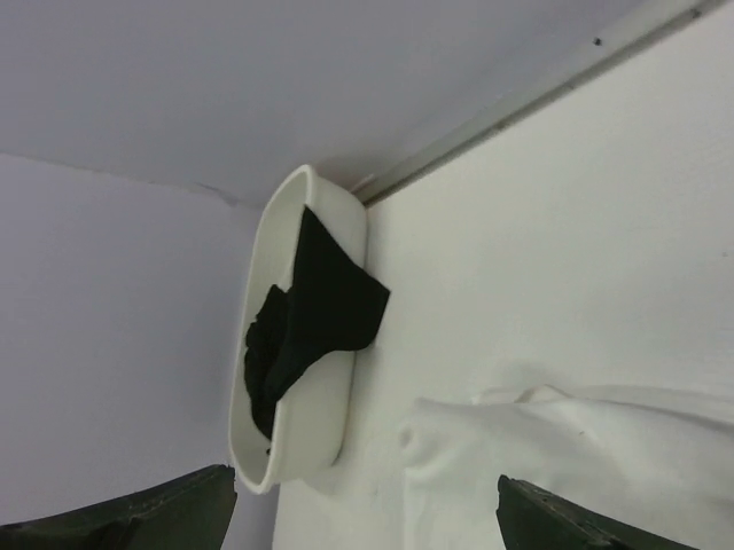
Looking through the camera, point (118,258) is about 62.5 cm away.
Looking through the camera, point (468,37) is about 34.2 cm away.
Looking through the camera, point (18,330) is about 57.5 cm away.
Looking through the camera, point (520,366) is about 26.5 cm away.
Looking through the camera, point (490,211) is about 30.3 cm away.
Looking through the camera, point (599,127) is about 23.3 cm away.
